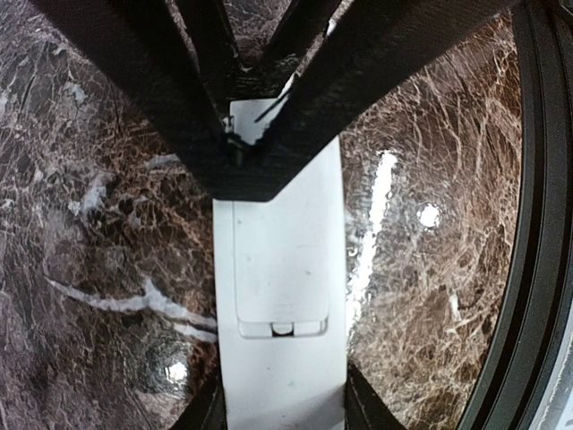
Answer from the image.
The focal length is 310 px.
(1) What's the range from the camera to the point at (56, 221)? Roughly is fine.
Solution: Around 0.10 meters.
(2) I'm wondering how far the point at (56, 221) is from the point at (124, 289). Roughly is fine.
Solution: Around 0.04 meters.
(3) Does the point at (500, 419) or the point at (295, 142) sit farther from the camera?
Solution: The point at (500, 419).
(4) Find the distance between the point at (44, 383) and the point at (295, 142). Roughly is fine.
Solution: Around 0.14 meters.
